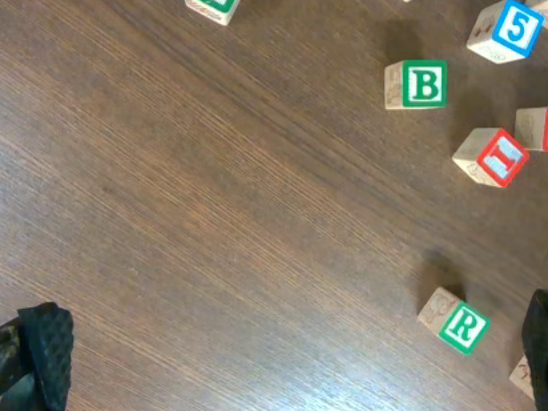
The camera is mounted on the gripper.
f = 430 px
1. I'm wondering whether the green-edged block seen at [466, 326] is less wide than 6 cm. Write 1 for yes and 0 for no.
1
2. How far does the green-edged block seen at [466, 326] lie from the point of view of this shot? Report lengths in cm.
Estimated at 29.9 cm.
